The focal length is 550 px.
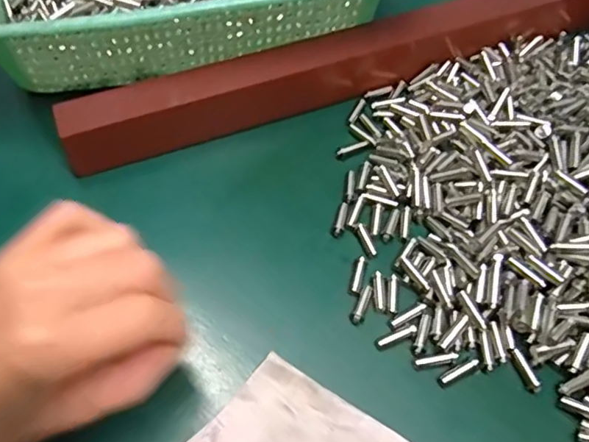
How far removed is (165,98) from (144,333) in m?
0.16

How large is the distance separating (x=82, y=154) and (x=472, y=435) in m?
0.25

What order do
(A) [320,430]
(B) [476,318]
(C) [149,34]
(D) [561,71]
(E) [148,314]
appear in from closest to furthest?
(E) [148,314]
(A) [320,430]
(B) [476,318]
(C) [149,34]
(D) [561,71]

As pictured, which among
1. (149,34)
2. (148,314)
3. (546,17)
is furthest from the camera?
(546,17)

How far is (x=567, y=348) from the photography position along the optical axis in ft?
0.90

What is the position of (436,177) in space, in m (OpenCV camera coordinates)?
(0.080, -0.025, 0.319)

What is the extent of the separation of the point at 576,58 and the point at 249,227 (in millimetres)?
251

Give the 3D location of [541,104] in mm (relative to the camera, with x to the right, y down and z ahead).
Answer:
(147, -70, 342)

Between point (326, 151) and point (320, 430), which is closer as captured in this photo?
point (320, 430)

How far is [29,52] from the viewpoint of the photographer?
1.018 feet

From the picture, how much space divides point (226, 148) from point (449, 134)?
0.14m

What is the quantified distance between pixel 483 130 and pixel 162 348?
8.99 inches

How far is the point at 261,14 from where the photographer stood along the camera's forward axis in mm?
320

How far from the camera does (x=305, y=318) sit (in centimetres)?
30.7

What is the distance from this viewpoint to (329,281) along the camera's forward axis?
30.8 centimetres

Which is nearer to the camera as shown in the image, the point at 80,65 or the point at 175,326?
the point at 175,326

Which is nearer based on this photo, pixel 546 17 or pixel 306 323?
pixel 306 323

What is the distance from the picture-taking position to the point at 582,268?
0.29 metres

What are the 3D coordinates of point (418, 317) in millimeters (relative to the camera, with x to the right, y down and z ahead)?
(62, 48, 285)

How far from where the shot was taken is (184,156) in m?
0.33

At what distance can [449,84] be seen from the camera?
14.27 inches

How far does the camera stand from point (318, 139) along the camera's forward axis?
343mm

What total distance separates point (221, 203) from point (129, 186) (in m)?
0.06
